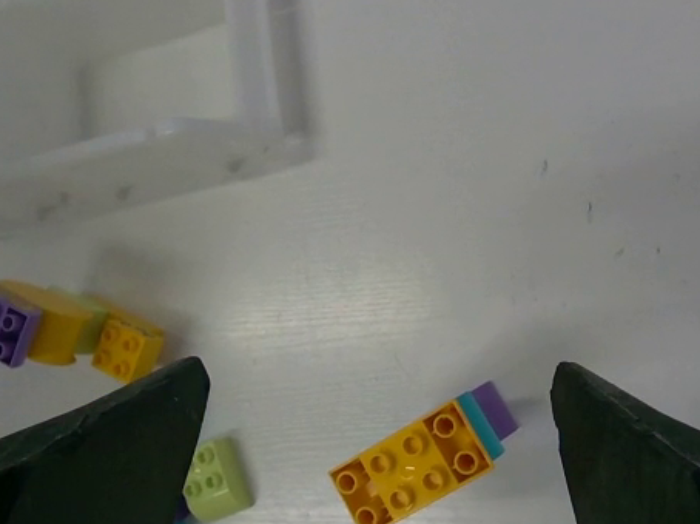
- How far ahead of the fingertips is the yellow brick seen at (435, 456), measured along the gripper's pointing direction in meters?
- 0.026 m
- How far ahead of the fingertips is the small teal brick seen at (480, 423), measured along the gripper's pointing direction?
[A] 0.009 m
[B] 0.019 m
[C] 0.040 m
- C
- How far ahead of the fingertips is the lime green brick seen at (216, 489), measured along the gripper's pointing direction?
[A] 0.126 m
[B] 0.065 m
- B
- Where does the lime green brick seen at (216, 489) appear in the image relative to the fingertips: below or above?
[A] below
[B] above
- A
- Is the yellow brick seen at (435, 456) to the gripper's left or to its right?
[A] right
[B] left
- A
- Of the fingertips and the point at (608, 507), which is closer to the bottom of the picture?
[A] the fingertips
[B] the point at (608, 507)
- B
